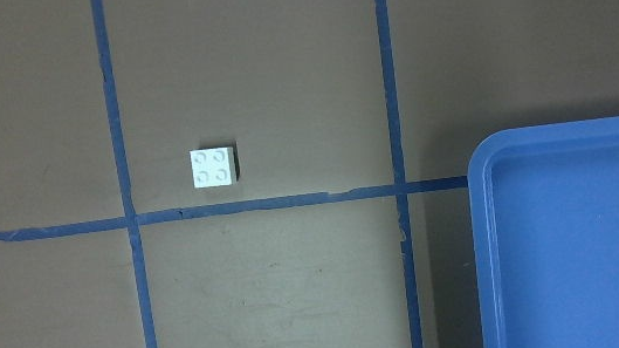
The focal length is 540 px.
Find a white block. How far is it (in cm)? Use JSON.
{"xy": [213, 165], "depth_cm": 46.0}
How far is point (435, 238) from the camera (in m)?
0.481
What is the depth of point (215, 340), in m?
0.495
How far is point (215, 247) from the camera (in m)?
0.486
